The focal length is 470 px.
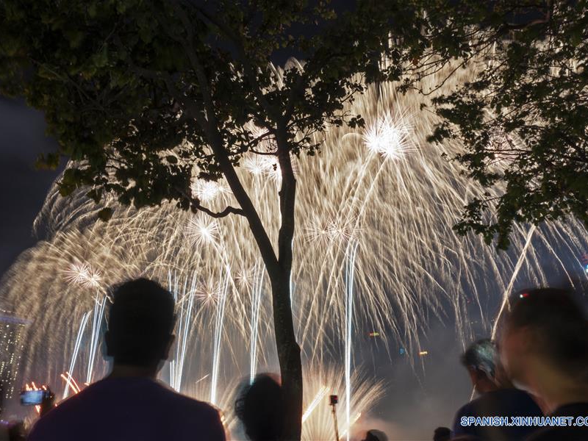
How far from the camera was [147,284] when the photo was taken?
2269mm

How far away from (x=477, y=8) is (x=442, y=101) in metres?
2.50

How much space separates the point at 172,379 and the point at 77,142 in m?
21.5

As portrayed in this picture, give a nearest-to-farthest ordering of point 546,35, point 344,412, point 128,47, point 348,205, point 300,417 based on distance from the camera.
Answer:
point 300,417
point 128,47
point 546,35
point 348,205
point 344,412

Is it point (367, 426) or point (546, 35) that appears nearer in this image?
point (546, 35)

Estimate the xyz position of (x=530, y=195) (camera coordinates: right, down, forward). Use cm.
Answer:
(476, -51, 957)

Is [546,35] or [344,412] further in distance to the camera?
[344,412]

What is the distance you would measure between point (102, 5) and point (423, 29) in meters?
6.38

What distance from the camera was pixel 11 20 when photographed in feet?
21.0

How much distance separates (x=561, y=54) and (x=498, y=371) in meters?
7.90

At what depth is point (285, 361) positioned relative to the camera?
6.53 m

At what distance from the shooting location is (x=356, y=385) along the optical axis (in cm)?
3496

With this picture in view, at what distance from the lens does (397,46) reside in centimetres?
937

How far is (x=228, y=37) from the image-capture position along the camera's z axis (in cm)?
824

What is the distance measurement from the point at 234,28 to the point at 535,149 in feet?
20.4

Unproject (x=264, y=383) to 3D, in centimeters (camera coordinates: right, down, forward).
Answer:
(-18, 102, 293)

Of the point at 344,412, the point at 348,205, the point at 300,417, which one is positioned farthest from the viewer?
the point at 344,412

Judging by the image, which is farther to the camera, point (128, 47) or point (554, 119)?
point (554, 119)

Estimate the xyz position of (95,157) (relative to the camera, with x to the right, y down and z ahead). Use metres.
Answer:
(-3.03, -0.96, 7.04)

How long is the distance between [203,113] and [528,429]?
7862 millimetres

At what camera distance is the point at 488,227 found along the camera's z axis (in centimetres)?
997

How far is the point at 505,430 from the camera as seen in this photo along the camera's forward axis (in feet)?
9.92

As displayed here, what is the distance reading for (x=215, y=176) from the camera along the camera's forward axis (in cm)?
961
